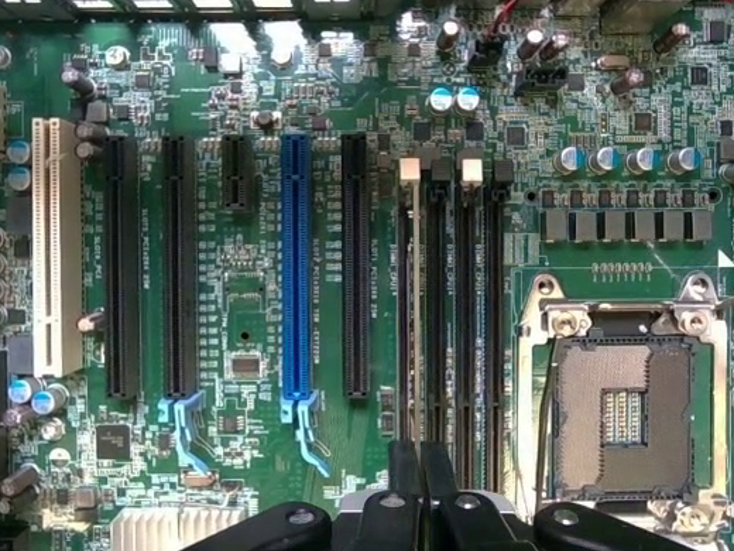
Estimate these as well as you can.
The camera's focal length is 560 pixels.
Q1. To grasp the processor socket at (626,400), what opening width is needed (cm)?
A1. Best guess: 5.0 centimeters.

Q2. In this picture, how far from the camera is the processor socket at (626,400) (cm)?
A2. The processor socket at (626,400) sits about 19.8 centimeters away.

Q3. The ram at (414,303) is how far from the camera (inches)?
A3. Around 7.5 inches.

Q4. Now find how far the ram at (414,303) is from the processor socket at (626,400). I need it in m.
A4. Around 0.085 meters.

